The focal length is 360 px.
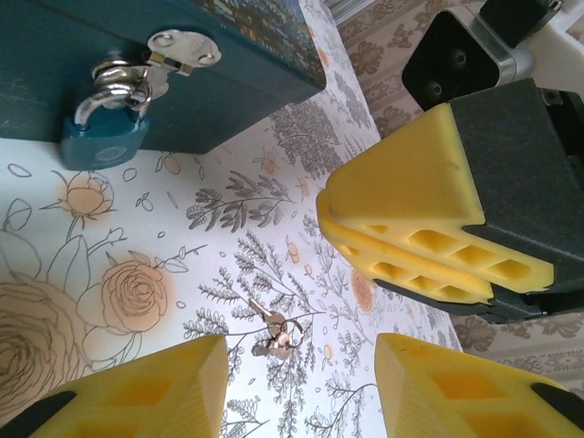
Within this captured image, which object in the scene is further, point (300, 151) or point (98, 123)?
point (300, 151)

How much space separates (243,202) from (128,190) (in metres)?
0.076

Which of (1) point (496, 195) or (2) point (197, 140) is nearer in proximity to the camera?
(1) point (496, 195)

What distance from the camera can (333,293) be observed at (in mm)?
269

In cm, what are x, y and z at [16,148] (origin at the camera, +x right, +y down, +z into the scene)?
(-8.7, -2.3, 11.3)

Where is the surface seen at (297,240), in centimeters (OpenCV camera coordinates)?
(0.6, 1.5, 25.1)

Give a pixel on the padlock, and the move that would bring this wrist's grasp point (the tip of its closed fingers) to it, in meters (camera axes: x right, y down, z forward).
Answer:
(106,137), offset (-0.060, -0.061, 0.020)

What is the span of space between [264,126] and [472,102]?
193 mm

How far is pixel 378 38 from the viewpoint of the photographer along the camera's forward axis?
70.4 cm

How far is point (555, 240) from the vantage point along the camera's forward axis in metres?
0.081

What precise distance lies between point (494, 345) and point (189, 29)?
0.752 meters

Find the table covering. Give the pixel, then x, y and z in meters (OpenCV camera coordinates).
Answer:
(109, 300), at (-0.061, 0.028, 0.121)

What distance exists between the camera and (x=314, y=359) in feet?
0.706

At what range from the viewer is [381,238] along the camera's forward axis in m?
0.097

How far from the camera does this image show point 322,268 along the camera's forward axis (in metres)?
0.267

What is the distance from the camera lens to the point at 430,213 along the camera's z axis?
84mm

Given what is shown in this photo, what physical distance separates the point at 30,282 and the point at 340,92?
1.588ft

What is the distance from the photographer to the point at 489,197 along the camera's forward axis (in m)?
0.082

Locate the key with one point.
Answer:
(271, 330)

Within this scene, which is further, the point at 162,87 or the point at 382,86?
the point at 382,86
